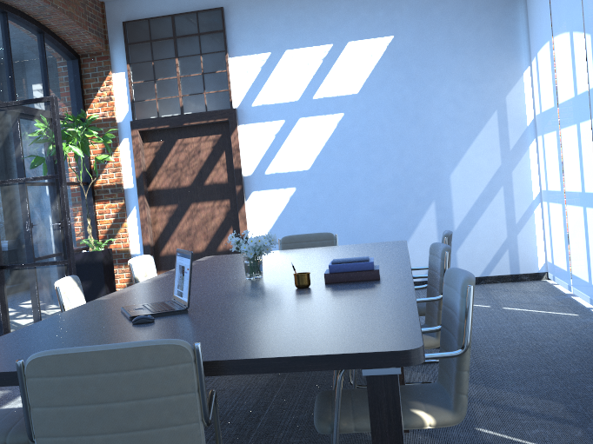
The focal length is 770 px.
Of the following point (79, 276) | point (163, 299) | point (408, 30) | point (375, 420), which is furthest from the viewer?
point (408, 30)

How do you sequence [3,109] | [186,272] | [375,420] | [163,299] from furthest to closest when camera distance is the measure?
[3,109] → [163,299] → [186,272] → [375,420]

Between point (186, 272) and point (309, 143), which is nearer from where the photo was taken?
point (186, 272)

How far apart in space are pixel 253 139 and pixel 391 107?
5.72ft

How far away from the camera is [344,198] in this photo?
9.59 meters

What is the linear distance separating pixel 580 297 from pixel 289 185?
12.1 ft

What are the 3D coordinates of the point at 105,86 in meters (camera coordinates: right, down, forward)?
(-2.47, -1.76, 9.85)

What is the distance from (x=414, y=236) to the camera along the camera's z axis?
9.51 m

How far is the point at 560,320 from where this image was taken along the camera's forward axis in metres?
6.81

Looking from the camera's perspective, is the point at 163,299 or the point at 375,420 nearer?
the point at 375,420

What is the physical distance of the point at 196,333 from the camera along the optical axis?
297cm

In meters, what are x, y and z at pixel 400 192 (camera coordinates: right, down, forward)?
(1.26, -0.36, 9.50)

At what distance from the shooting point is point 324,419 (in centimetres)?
311

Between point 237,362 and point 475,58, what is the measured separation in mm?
7642

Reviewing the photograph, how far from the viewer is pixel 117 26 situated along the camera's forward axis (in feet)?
32.3

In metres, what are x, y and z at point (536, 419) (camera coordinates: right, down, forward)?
(1.26, 1.05, 4.17)

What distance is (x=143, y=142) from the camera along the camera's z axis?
391 inches

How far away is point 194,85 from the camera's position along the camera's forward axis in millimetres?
9708

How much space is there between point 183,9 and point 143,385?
819 centimetres

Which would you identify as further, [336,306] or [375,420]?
[336,306]

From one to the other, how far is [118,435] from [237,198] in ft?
24.5

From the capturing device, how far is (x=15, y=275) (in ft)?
24.4

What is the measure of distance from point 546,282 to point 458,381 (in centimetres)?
645
